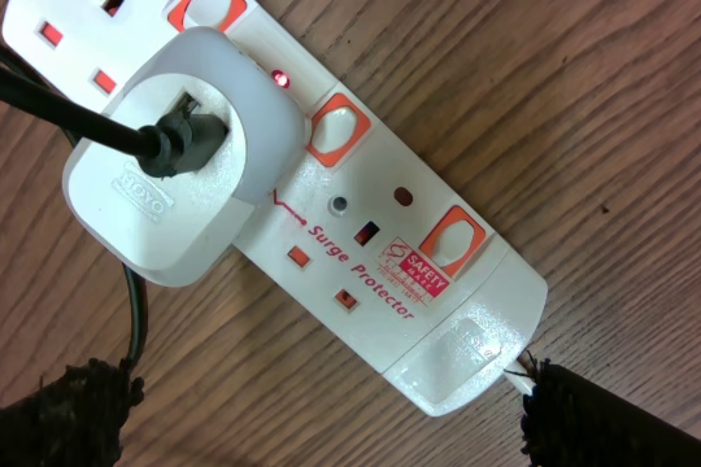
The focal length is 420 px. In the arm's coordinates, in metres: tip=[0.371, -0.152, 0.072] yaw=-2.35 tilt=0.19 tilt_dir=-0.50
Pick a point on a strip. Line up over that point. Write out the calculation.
Strip: at (414, 271)
Where the gripper would land: (341, 296)
Offset right in the picture ≈ 0.024 m
Offset up in the picture ≈ 0.010 m
Picture right, in the arm's axes = (cos(yaw), sin(yaw)) = (cos(-2.35), sin(-2.35)) = (-0.703, -0.711)
Picture up, in the arm's axes = (-sin(yaw), cos(yaw)) = (0.711, -0.703)
Move = offset right × picture right + offset up × picture up = 0.024 × (-0.703, -0.711) + 0.010 × (0.711, -0.703) = (-0.010, -0.024) m
Target = tip + move = (0.371, -0.152) + (-0.010, -0.024) = (0.361, -0.176) m
Length of the move = √((-0.010)² + (-0.024)²) = 0.026 m
Lined up already (within 0.02 m)? 0.026 ≥ 0.02, so no
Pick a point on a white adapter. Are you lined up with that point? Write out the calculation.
White adapter: at (183, 218)
Where the gripper would land: (341, 296)
Offset right in the picture ≈ -0.040 m
Offset up in the picture ≈ 0.033 m
Picture right, in the arm's axes = (cos(yaw), sin(yaw)) = (cos(-2.35), sin(-2.35)) = (-0.703, -0.711)
Picture up, in the arm's axes = (-sin(yaw), cos(yaw)) = (0.711, -0.703)
Move = offset right × picture right + offset up × picture up = -0.040 × (-0.703, -0.711) + 0.033 × (0.711, -0.703) = (0.052, 0.005) m
Target = tip + move = (0.371, -0.152) + (0.052, 0.005) = (0.423, -0.147) m
Length of the move = √(0.052² + 0.005²) = 0.052 m
Lined up (within 0.02 m)? 0.052 ≥ 0.02, so no
